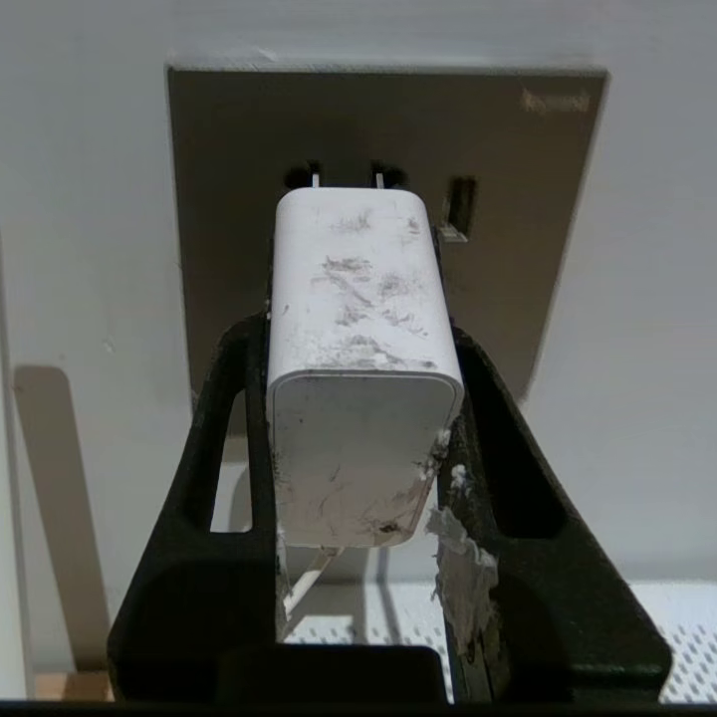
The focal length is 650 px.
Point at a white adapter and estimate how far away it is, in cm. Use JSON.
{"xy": [363, 364], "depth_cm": 9.2}
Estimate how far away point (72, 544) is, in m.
0.191
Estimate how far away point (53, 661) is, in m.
0.219
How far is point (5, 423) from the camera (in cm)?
11.7
